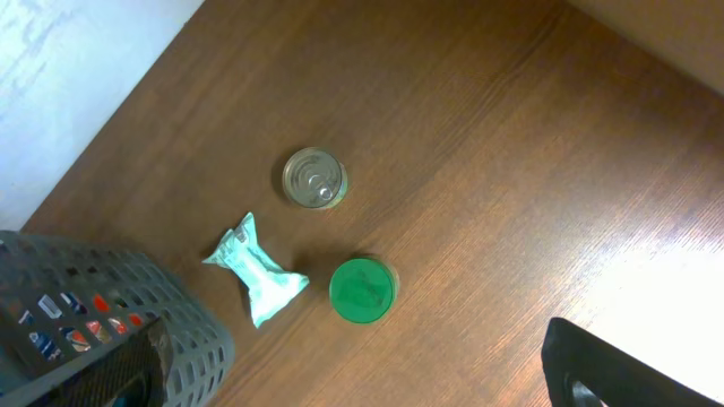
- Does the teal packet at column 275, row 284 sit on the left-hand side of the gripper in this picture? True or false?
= true
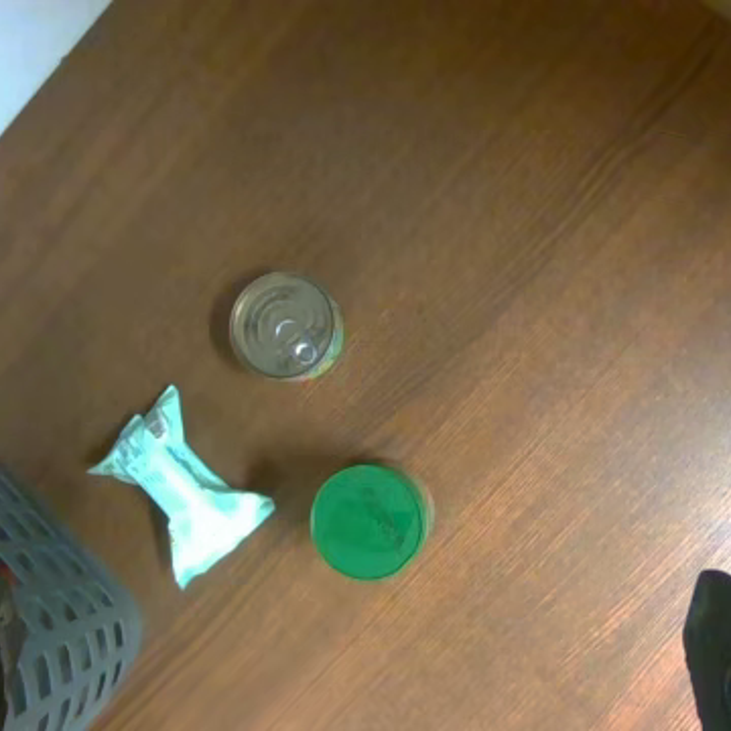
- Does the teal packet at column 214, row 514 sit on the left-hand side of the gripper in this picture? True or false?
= true
